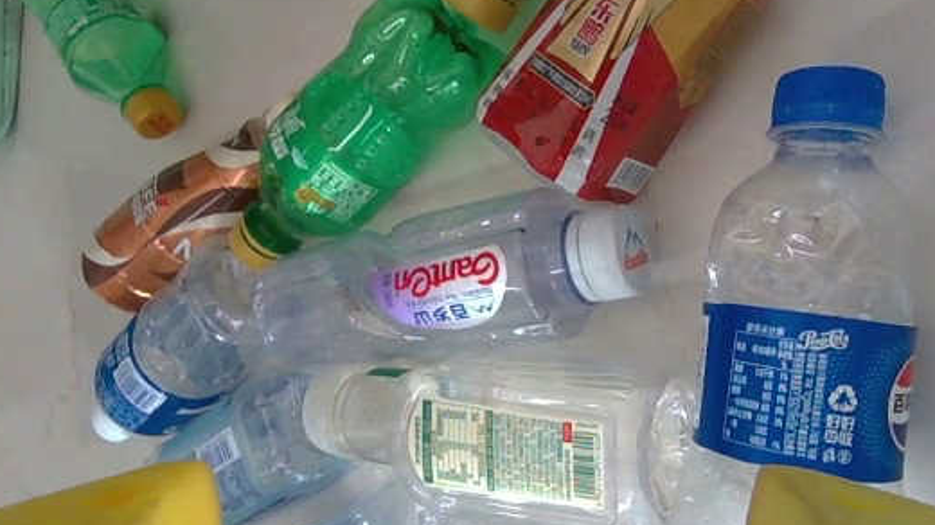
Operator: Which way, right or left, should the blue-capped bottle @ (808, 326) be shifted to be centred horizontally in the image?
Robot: left
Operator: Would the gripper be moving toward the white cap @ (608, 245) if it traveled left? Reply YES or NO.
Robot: NO
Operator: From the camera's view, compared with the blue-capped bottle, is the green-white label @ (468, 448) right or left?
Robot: left
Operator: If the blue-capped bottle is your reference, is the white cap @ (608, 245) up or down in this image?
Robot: up
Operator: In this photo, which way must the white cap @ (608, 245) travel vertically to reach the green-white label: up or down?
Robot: down
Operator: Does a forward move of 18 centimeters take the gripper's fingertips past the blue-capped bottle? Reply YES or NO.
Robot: YES
